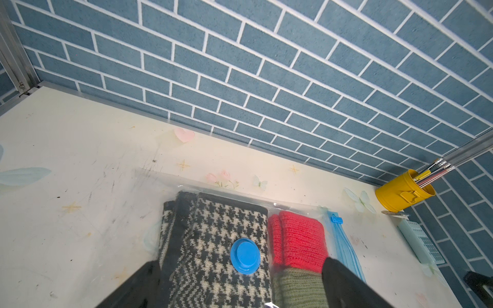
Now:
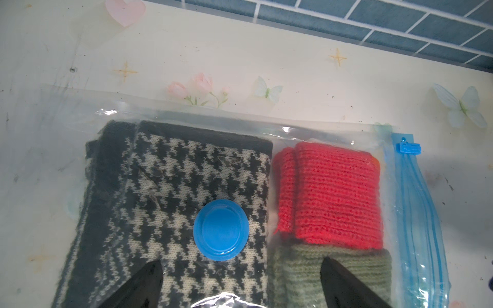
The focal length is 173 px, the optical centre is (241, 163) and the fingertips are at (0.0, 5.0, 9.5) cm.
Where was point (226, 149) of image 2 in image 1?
[245, 210]
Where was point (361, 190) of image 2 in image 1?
[316, 239]
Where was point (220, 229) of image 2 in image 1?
[247, 253]
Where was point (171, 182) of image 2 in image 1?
[217, 226]
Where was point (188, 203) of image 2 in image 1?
[226, 239]
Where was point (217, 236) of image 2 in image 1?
[245, 257]
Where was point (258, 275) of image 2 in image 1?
[267, 287]
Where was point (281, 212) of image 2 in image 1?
[274, 250]
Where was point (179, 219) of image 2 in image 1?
[221, 248]
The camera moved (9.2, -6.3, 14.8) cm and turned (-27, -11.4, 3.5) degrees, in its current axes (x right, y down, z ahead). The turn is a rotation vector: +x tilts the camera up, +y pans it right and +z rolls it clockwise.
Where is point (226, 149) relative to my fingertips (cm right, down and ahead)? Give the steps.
Match in image 1: (245, 210)
Lens distortion: small
Corrected for the turn = (245, 210) rotated by (27, 11.4, -3.5) degrees = (281, 125)
Shift in x = 281 - 226 = 55 px
Pixels from centre = 281 - 241 = 40 px
Depth = (focal length × move right - pixels from centre × move ahead) / shift = (173 × 9.2 - 40 × 14.8) / 55 = (1591.6 - 592) / 55 = 999.6 / 55 = 18.2 cm
Right of the camera = (x - centre x) × depth / focal length = (226 - 241) × 18.2 / 173 = -1.6 cm
Down from the camera = (y - centre y) × depth / focal length = (149 - 163) × 18.2 / 173 = -1.5 cm
From the fingertips = (right, down, depth) - fingertips = (-1.6, -1.5, 18.2) - (0.0, 5.0, 9.5) = (-1.6, -6.5, 8.7) cm
If I closed now, would that point be between the fingertips? no
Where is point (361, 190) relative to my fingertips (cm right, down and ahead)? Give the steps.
Match in image 1: (316, 239)
Lens distortion: small, but non-square pixels can throw off triangulation
Depth by eye ≈ 19.8 cm
Right of the camera ≈ 13.8 cm
Down from the camera ≈ 2.9 cm
From the fingertips = (right, down, depth) - fingertips = (13.8, 2.9, 19.8) - (0.0, 5.0, 9.5) = (13.8, -2.1, 10.3) cm
If I closed now, would that point be between the fingertips? no
